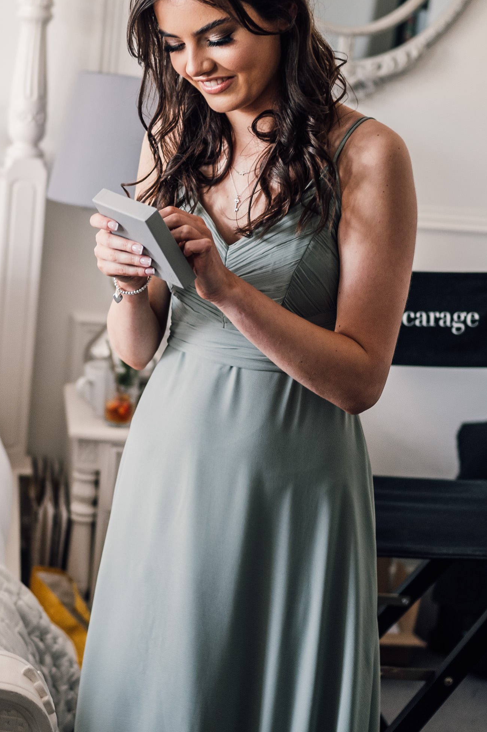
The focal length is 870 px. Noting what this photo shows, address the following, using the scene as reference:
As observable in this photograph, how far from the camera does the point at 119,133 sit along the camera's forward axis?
6.83 ft

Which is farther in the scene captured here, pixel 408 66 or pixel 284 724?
pixel 408 66

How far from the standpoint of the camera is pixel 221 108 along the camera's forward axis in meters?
1.05

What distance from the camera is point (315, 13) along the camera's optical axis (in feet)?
8.09

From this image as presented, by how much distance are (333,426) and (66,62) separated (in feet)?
5.39

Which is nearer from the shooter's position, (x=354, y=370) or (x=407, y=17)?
(x=354, y=370)

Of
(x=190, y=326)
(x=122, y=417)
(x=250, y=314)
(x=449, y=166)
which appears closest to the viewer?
(x=250, y=314)

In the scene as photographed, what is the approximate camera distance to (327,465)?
1081mm

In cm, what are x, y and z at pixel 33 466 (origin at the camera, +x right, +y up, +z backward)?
(-61, -29, -252)

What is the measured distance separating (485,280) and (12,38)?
4.55 feet

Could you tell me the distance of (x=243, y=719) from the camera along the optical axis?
3.70ft

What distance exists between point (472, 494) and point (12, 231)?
1.34m

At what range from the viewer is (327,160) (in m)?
1.05

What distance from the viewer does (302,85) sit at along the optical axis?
3.48ft

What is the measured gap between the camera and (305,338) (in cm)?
98

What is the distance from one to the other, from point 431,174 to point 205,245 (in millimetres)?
1807

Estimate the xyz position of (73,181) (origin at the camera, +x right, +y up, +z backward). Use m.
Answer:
(-0.41, 0.44, -2.10)

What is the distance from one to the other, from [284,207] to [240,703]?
63 centimetres

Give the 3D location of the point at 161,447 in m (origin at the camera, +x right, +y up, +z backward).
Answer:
(-0.11, -0.10, -1.11)

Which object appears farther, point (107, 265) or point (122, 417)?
point (122, 417)

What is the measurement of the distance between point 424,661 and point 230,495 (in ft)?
5.31

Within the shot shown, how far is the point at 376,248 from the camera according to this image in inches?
40.1

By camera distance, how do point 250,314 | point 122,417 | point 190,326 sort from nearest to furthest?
point 250,314
point 190,326
point 122,417
